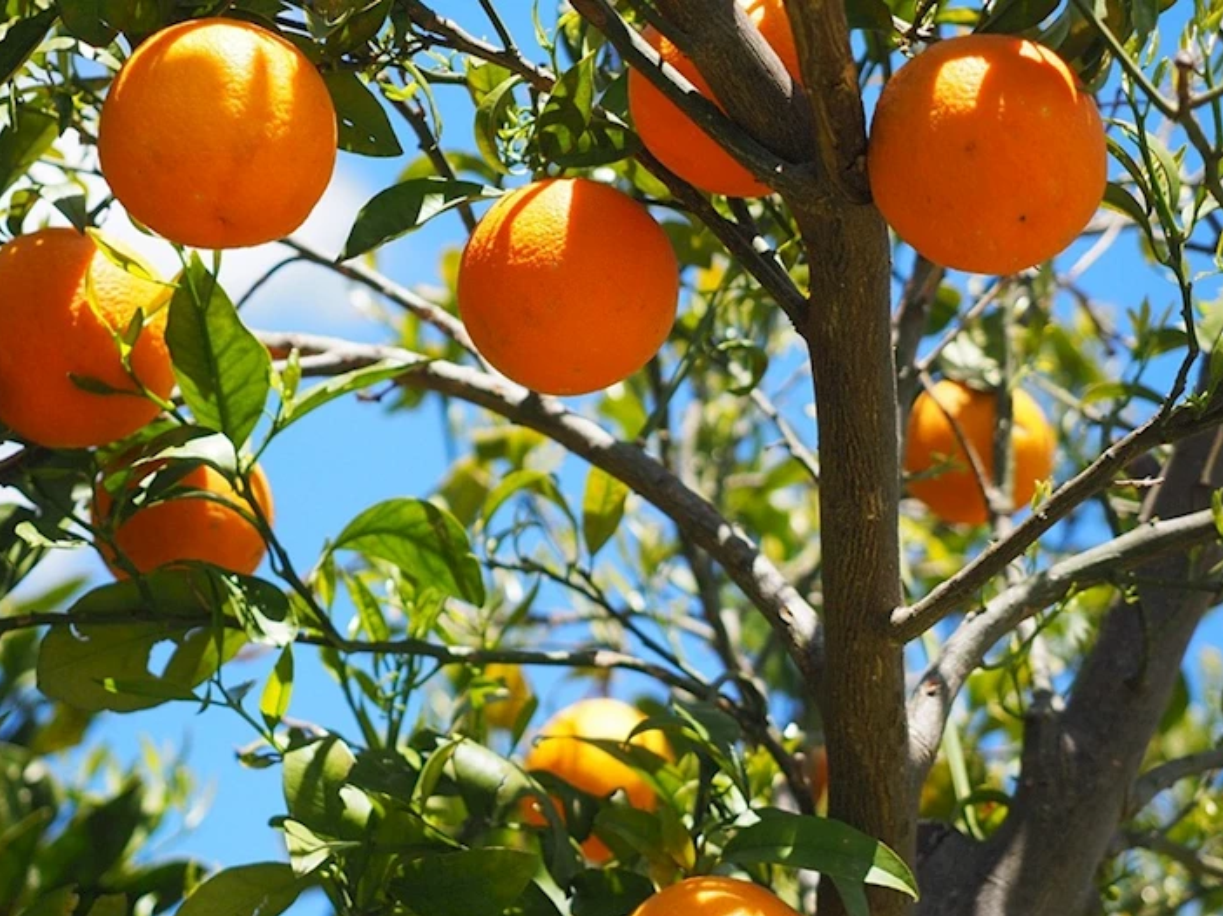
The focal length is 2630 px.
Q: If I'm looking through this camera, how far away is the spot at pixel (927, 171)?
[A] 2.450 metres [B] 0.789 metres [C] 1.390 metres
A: [B] 0.789 metres
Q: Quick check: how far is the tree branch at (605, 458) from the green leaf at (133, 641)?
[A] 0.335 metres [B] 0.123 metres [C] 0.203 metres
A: [C] 0.203 metres
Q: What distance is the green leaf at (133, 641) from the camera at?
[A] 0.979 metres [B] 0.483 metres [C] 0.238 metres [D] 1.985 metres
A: [A] 0.979 metres
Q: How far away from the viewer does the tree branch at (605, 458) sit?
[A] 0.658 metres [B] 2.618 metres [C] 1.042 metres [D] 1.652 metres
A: [C] 1.042 metres
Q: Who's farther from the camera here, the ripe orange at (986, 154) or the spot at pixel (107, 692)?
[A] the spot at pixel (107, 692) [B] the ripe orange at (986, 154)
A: [A] the spot at pixel (107, 692)
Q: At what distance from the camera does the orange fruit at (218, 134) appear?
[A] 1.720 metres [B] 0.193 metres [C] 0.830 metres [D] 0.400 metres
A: [C] 0.830 metres
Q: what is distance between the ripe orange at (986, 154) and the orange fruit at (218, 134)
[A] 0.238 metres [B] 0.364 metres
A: [A] 0.238 metres
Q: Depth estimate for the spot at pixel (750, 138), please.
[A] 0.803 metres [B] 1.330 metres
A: [A] 0.803 metres
